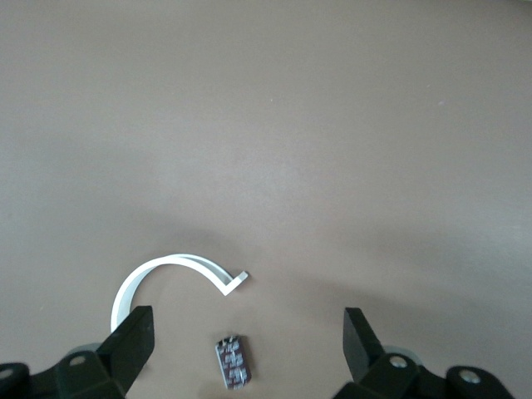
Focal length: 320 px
the capacitor near (229, 349) distance (gripper tips): 20.4 centimetres
